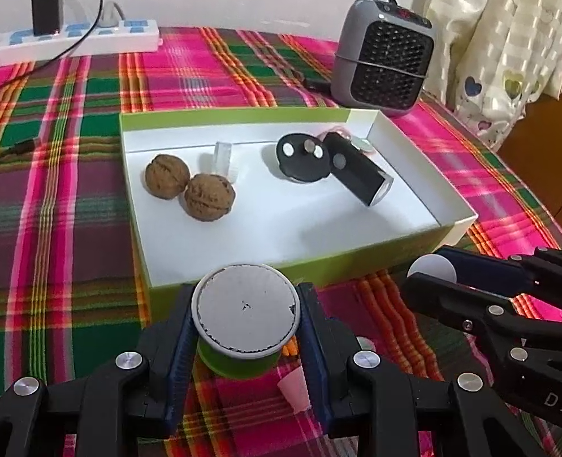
The tray at x=450, y=211 is at a depth of 0.27m.
From the lens, the round green tin at x=245, y=318 is about 0.10m away.
Judging by eye, the spot at pixel x=436, y=341 is 0.20m from the camera.
The spot at pixel x=485, y=167 and the spot at pixel x=42, y=166 differ in depth, and the closer of them is the spot at pixel x=42, y=166.
distance from the tray at x=450, y=211 to the round green tin at x=245, y=318 is roughly 0.23m
Of the two, the spot at pixel x=90, y=453 and the spot at pixel x=433, y=124, the one nearest the camera is the spot at pixel x=90, y=453.
Measured from the camera, the spot at pixel x=12, y=288 is 0.15m away.
